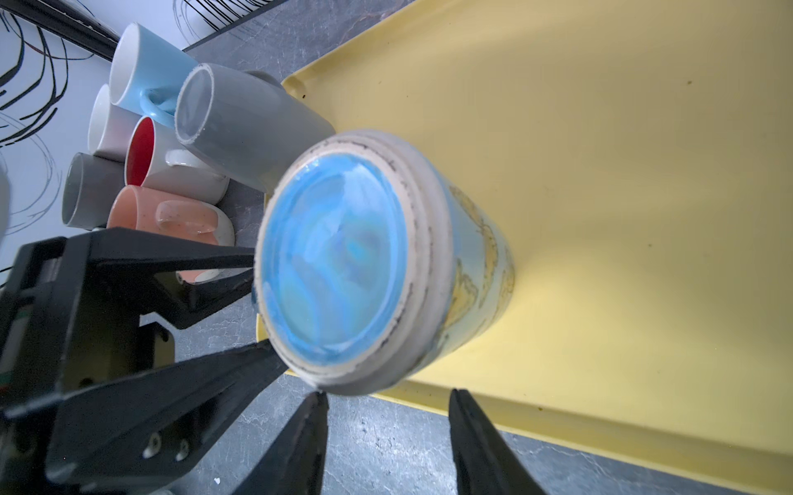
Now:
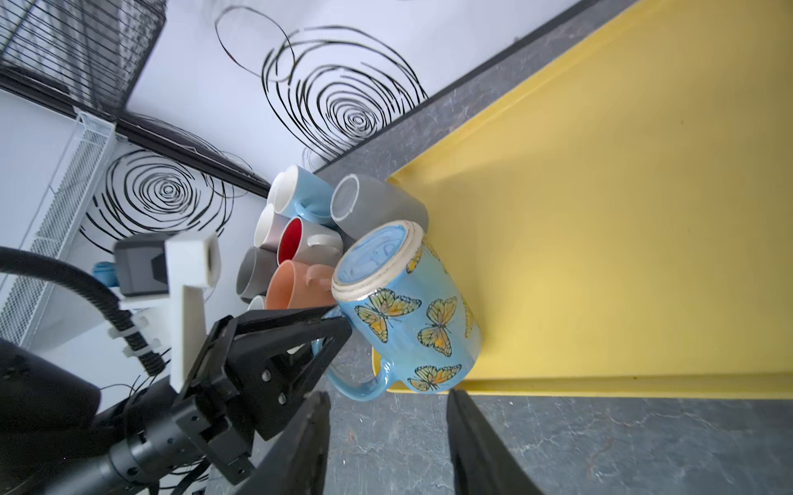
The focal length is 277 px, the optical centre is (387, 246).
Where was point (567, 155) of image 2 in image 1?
[530, 97]
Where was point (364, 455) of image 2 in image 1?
[247, 425]
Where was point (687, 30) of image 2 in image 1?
out of view
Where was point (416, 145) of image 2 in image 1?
[333, 31]
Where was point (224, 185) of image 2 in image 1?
[45, 35]
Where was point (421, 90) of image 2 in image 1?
out of view
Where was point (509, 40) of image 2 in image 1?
out of view
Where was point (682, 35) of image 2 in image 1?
out of view
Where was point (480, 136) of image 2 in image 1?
[421, 38]
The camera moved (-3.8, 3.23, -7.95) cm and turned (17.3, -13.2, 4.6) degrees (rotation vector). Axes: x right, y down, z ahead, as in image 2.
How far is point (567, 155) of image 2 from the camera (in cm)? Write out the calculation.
Same point in image 1: (530, 97)
Lens distortion: small, but non-square pixels can throw off triangulation
Depth ≈ 24.2 cm
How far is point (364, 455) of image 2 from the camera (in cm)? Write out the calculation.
Same point in image 1: (247, 425)
Lens distortion: small, but non-square pixels can throw off triangulation
Depth ≈ 32.0 cm
